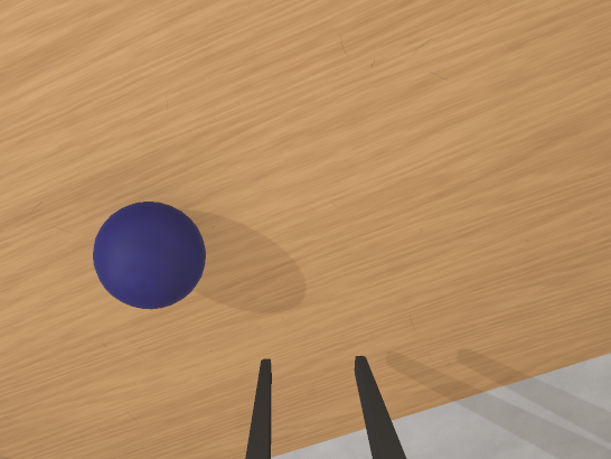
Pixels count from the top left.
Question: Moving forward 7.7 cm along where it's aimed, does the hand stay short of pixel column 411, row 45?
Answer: Nope.

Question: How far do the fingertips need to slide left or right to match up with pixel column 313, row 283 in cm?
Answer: Right 0.4 cm.

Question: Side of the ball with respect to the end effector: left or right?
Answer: Left.

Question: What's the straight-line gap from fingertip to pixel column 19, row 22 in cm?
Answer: Around 15.5 cm.

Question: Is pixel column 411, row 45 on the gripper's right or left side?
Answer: Right.

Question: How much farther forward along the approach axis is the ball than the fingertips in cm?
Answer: Around 0.5 cm.

